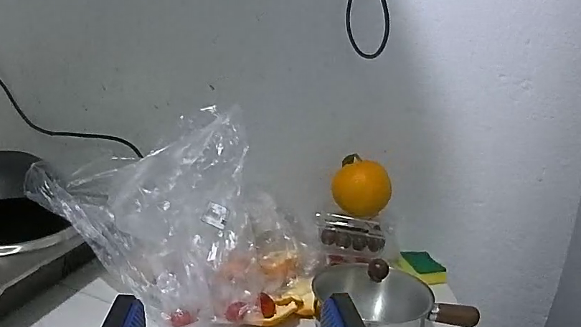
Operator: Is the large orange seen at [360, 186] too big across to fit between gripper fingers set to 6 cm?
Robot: Yes.
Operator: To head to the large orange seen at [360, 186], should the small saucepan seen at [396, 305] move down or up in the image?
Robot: Up.
